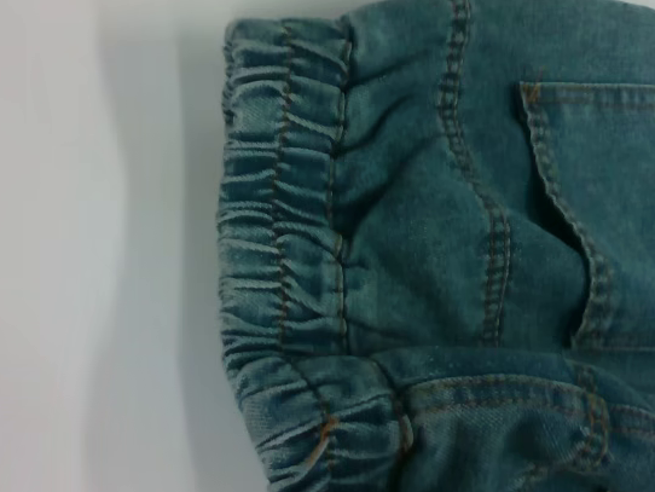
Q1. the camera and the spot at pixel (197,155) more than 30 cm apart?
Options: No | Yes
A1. No

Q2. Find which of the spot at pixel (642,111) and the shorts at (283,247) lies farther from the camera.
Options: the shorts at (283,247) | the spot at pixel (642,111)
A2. the spot at pixel (642,111)

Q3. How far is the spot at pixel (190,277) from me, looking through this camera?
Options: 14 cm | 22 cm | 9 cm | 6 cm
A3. 22 cm

